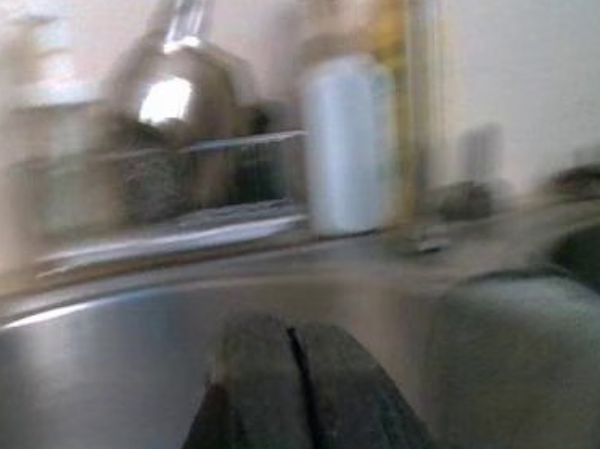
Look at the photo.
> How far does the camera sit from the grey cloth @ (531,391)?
31.6 centimetres.
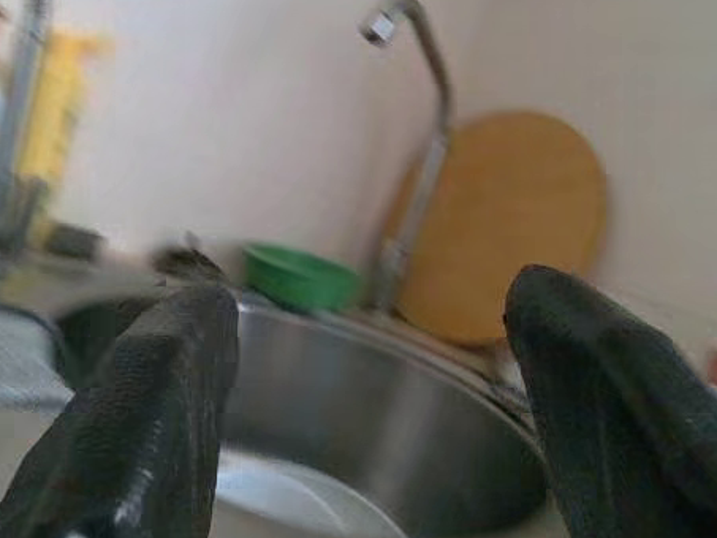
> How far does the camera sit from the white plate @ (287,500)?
55.5 centimetres.
